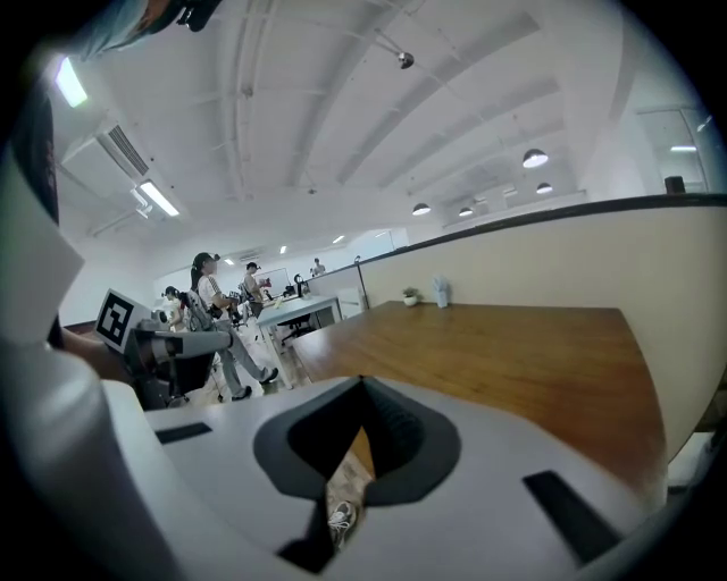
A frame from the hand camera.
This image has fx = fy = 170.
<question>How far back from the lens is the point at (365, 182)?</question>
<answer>4.44 m</answer>
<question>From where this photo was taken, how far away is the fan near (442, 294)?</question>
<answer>0.65 m</answer>
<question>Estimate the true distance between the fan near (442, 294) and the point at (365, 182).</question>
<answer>4.95 m</answer>
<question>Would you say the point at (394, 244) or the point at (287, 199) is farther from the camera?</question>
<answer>The point at (394, 244)</answer>
